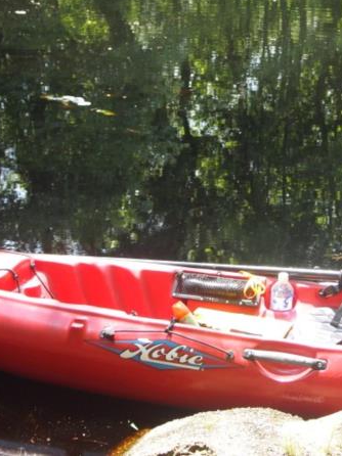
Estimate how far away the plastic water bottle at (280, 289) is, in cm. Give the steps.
Edge pixels: (282, 272), (282, 312)
True size ≈ 21.3 cm
Apparent size = 312 - 272 = 40 px
Focal length ≈ 960 px
Depth = focal length * true size / apparent size = 960 * 21.3 / 40 = 511.2 cm
